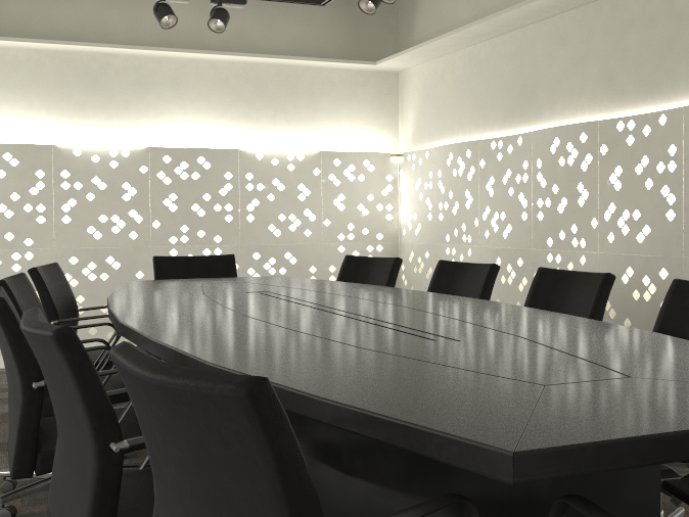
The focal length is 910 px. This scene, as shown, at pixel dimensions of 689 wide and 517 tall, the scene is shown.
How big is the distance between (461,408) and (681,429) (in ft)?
1.03

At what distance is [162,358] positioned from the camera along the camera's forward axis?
2105mm

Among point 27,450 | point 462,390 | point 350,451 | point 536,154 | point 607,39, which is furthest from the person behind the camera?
point 536,154

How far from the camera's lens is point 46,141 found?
19.3 feet

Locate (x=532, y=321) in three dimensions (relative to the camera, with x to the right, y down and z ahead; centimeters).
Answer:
(51, 17, 243)

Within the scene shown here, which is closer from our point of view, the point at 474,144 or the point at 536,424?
the point at 536,424

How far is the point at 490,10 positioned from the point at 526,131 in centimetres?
87

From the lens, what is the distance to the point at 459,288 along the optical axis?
3.70 m

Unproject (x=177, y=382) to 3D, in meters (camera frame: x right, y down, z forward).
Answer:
(-0.21, 0.16, 1.15)

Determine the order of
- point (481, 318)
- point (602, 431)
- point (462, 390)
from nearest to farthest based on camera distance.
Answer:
point (602, 431), point (462, 390), point (481, 318)

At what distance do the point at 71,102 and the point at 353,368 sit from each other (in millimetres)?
4737

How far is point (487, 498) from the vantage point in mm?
1578

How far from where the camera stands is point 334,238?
648cm

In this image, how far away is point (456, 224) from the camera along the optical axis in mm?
5834

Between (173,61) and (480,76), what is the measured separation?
2083 mm

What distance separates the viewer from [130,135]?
607 cm

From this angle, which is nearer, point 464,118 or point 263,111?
point 464,118

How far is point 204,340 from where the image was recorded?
213cm

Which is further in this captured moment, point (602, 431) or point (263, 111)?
point (263, 111)

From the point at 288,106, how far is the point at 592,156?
265 centimetres

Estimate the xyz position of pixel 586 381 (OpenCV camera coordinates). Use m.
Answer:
(0.42, 0.21, 1.54)

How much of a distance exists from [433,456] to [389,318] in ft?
4.41

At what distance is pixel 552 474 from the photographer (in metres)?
1.11
